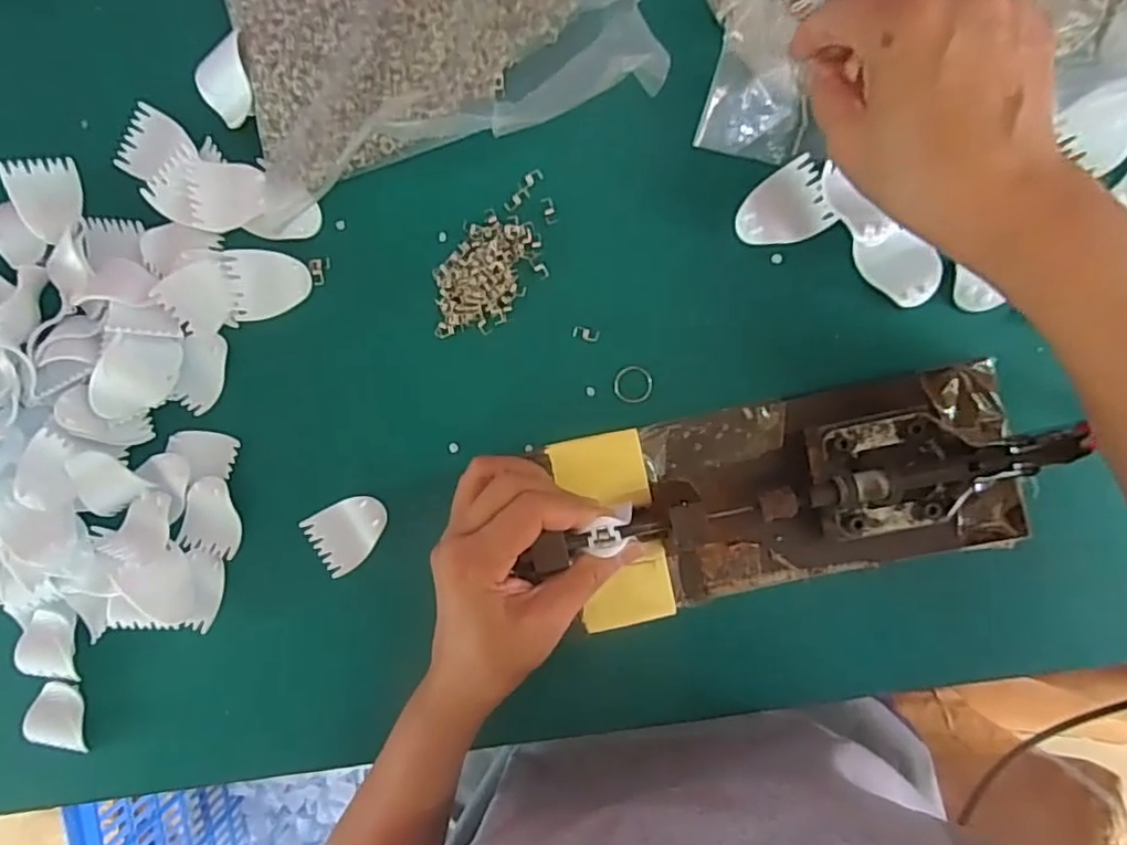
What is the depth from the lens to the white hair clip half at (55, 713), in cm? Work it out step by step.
Edge pixels: (58, 681), (58, 749)
Actual size across the line of sight ≈ 4.2 cm
Size in the image = 749 - 681 = 68 px
Focal length ≈ 670 px
Distance from the camera = focal length * actual size / size in the image = 670 * 4.2 / 68 = 41.4 cm
